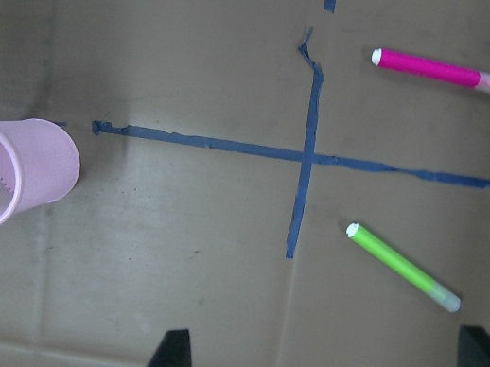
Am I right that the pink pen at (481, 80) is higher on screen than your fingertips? yes
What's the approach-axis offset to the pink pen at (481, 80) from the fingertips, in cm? 24.8 cm
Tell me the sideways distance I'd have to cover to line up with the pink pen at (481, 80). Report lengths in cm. 16.2 cm to the right
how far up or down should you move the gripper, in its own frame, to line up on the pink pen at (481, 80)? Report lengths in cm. 12.6 cm up
